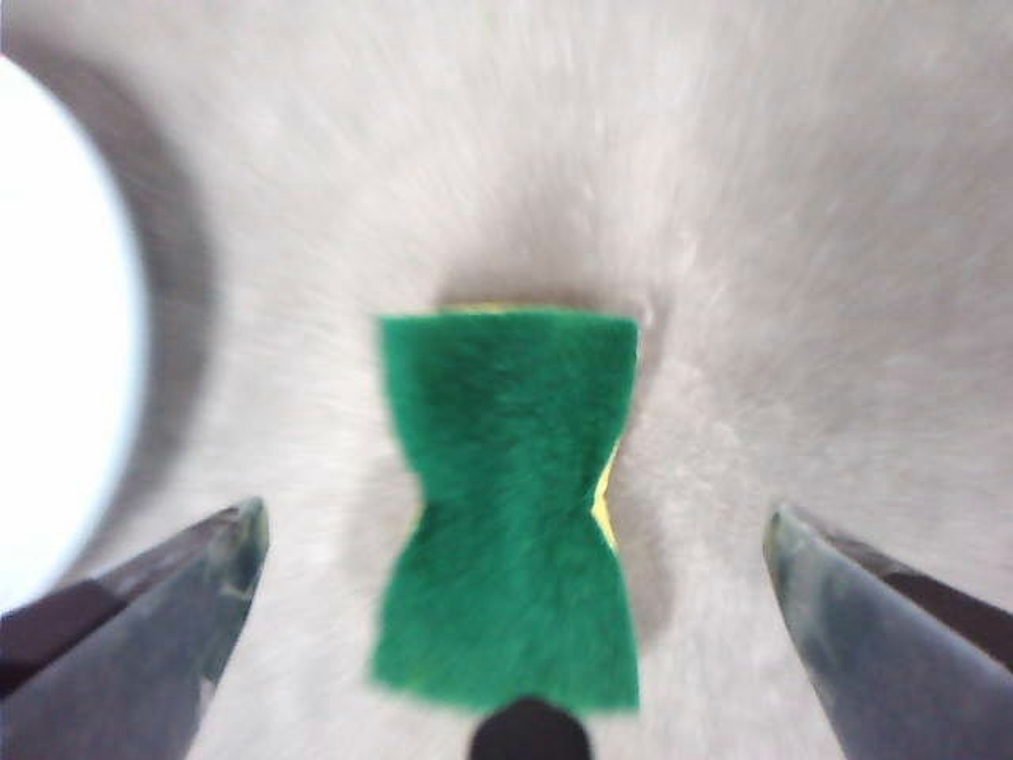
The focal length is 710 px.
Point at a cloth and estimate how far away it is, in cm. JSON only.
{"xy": [508, 509], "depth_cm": 17.3}
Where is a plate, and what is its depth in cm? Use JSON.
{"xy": [54, 331], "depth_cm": 21.9}
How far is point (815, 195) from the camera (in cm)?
20.5
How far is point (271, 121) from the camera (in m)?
0.22
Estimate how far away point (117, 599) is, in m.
0.09
